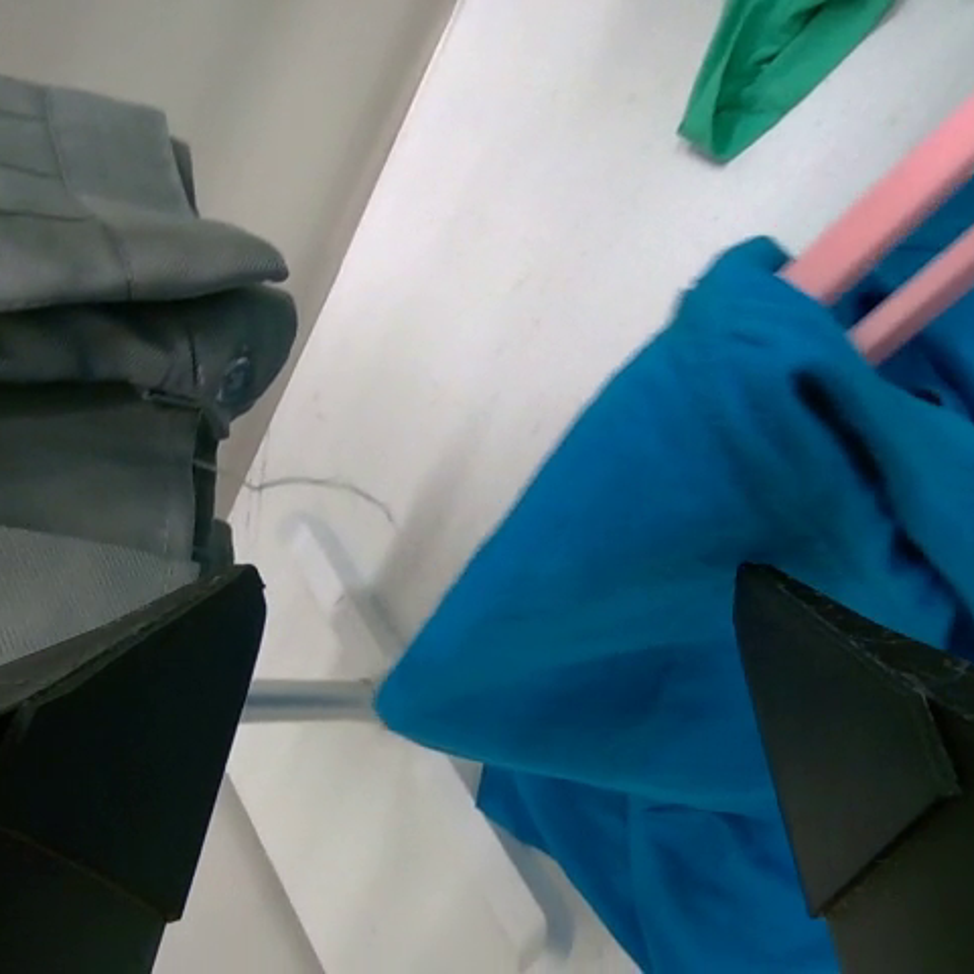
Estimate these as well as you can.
For the fingers to line up with the thin pink bar at pixel (x=879, y=212), the hand should shift 5.4 centimeters to the right.
